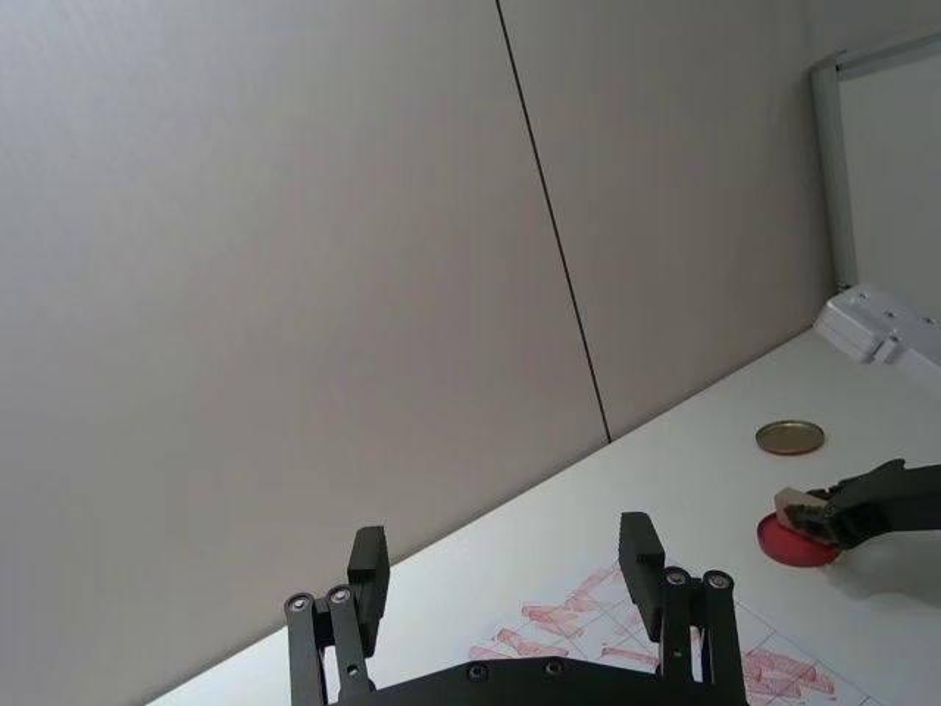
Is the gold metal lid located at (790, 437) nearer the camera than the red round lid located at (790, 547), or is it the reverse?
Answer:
the red round lid
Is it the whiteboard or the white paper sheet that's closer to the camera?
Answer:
the white paper sheet
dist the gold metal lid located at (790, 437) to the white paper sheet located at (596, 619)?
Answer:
12.5in
